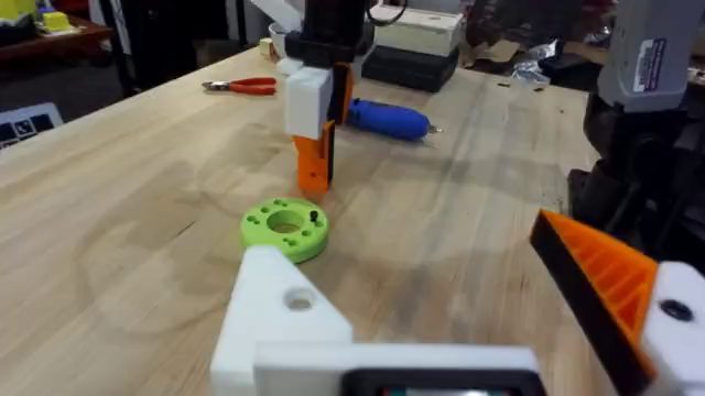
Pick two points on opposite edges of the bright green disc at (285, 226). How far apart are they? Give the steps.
True span ≈ 9.0 cm
Edge pixels: (245, 213), (327, 240)
Span in pixels = √((327 - 245)² + (240 - 213)²) = 86 px
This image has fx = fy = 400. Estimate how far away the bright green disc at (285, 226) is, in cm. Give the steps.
Depth = focal length · true span / span in pixels = 400 · 9.0 / 86 = 41.9 cm
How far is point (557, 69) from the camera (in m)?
1.34
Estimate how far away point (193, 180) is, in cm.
49.5
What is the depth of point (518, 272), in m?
0.40
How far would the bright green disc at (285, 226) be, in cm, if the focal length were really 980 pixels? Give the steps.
Depth = focal length · true span / span in pixels = 980 · 9.0 / 86 = 102.6 cm
